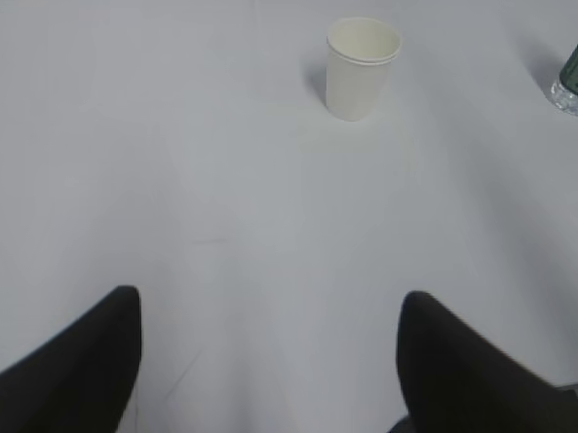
The move that takes the tool tip to the paper cup at (x=361, y=68), in its own frame, is 8 cm to the right, 1 cm up and 35 cm forward.
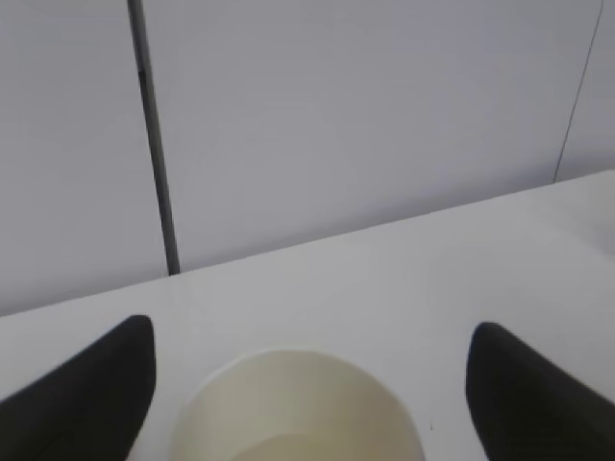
The move that takes the tool tip to the paper cup at (x=300, y=408), in its own frame, is 1 cm to the left, 5 cm down and 3 cm forward.
